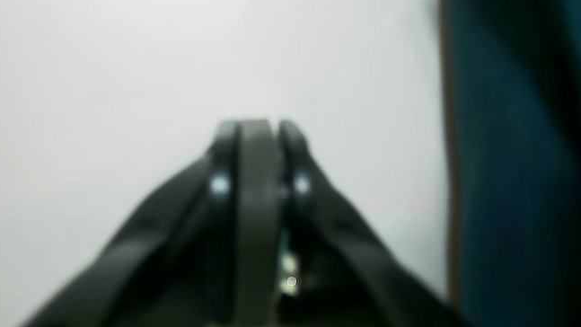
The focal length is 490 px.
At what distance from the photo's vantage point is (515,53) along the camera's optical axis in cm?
13.1

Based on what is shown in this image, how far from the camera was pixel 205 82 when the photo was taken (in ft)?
0.38

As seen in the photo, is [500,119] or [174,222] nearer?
[174,222]

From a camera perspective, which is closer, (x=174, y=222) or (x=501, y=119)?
(x=174, y=222)

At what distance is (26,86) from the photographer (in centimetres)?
10.7

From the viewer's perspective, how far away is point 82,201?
0.11 m

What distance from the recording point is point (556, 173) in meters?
0.14

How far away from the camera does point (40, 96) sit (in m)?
0.11

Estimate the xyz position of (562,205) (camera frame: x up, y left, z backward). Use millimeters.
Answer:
(-11, -72, -136)

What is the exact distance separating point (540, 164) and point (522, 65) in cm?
2.6

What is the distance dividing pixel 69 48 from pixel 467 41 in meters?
0.10

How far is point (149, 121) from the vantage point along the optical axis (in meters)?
0.11

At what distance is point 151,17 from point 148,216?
0.167 feet

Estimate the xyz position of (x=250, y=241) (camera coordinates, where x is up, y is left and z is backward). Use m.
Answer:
(-0.015, 0.008, -0.095)

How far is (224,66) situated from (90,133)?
0.04 metres

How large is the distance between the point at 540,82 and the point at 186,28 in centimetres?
9.1

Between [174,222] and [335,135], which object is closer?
[174,222]

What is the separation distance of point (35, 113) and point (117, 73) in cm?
2.1

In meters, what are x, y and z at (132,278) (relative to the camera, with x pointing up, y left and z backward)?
(-0.017, 0.024, -0.071)

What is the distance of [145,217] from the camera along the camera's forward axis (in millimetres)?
85

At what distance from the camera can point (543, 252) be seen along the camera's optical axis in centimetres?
13.6
